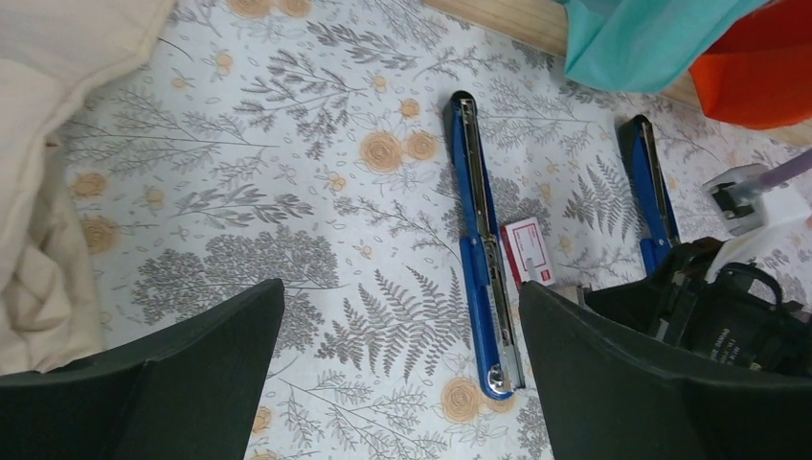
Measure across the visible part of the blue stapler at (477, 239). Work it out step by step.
Real span ≈ 28.4 cm
Opposite edges: (453, 95), (505, 398)
Apparent span = √((505 - 453)² + (398 - 95)²) = 307 px
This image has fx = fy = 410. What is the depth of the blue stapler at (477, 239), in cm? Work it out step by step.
Depth = focal length × real span / apparent span = 410 × 28.4 / 307 = 37.9 cm
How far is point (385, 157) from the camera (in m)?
0.385
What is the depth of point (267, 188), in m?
0.349
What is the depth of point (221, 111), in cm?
34.7
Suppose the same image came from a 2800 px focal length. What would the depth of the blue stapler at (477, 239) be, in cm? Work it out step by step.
Depth = focal length × real span / apparent span = 2800 × 28.4 / 307 = 259.0 cm
